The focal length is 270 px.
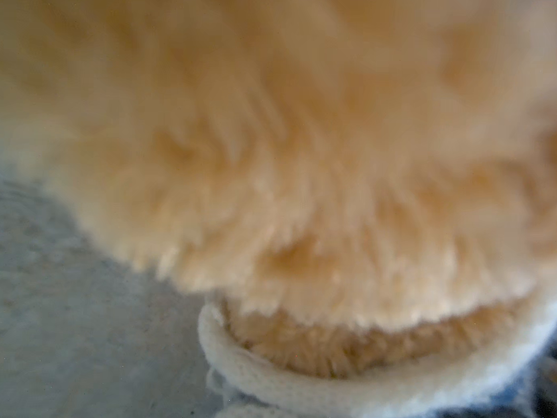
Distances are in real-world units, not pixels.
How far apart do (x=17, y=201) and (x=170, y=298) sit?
0.042m

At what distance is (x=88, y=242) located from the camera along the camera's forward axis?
0.234 ft

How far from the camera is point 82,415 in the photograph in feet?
0.229

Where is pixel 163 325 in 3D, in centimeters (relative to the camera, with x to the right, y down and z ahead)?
(-3.5, 3.3, 8.3)

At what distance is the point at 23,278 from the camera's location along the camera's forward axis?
0.065 meters

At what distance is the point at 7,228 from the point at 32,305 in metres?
0.017

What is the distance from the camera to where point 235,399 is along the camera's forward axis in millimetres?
62

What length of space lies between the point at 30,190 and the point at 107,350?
4.2cm

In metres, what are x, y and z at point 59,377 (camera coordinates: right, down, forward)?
(-0.054, 0.039, 0.068)

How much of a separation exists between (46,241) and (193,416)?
0.066 m

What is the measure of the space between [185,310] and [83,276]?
2.9 centimetres

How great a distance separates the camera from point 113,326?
0.246 feet

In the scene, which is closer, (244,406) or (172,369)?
(244,406)

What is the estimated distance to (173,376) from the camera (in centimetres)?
8.4

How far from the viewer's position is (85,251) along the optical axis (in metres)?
0.072

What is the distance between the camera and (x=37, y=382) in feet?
0.214

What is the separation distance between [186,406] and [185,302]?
1.26 inches

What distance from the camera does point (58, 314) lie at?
0.068 meters

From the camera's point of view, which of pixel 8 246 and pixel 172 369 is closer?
pixel 8 246

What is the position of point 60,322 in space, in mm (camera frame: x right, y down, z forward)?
(-53, 26, 68)
